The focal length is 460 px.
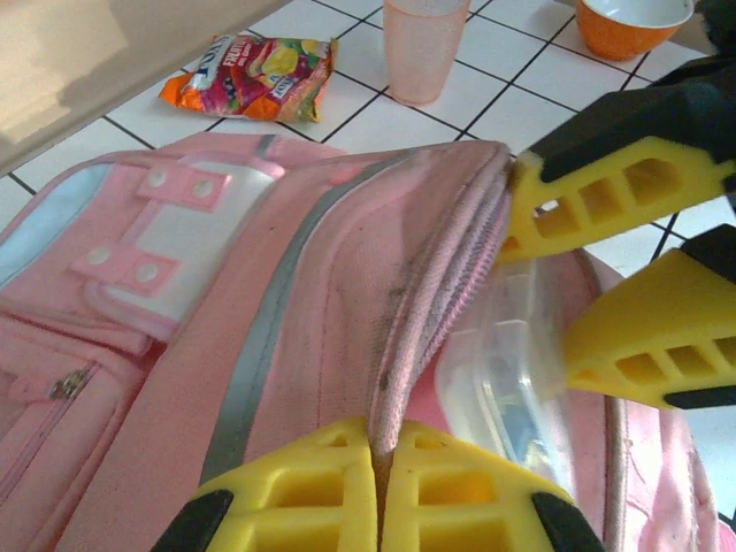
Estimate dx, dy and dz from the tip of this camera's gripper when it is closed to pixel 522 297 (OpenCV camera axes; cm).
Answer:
(4.1, -2.9, 3.0)

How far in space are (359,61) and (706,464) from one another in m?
0.47

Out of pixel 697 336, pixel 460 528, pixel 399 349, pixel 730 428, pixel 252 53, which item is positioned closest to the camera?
pixel 460 528

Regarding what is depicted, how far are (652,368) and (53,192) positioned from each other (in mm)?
326

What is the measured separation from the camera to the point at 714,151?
0.10 m

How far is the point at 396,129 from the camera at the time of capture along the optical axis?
0.45 meters

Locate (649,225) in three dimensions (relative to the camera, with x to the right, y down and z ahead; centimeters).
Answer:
(24.2, -4.5, 38.5)

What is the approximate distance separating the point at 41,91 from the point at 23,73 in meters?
0.02

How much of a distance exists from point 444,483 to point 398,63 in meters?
0.43

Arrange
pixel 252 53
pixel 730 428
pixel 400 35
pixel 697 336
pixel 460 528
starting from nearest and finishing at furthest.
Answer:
1. pixel 460 528
2. pixel 697 336
3. pixel 730 428
4. pixel 400 35
5. pixel 252 53

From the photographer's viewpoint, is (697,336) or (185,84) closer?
(697,336)

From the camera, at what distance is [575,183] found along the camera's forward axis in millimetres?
112

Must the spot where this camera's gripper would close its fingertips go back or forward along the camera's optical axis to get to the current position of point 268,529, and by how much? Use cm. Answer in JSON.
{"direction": "back", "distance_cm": 3.5}

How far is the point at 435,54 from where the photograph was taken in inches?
16.17

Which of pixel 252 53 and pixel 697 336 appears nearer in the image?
pixel 697 336

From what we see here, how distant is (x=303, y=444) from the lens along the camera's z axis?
7.9 centimetres

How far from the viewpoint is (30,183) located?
1.314 ft

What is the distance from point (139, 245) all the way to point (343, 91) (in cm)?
30.2

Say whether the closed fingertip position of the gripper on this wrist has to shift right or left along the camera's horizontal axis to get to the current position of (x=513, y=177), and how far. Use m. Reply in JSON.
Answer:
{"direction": "right", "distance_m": 0.038}

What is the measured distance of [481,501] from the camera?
69mm

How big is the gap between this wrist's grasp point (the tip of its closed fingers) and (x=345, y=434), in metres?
0.01

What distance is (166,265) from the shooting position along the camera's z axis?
249 mm

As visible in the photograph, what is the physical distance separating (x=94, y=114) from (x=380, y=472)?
512mm

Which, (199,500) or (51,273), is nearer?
(199,500)

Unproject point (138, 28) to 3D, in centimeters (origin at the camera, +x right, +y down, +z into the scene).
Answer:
(-23.7, -26.1, 47.0)

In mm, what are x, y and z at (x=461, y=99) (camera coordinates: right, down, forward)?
(100, -186, 472)

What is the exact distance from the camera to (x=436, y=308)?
3.57 inches
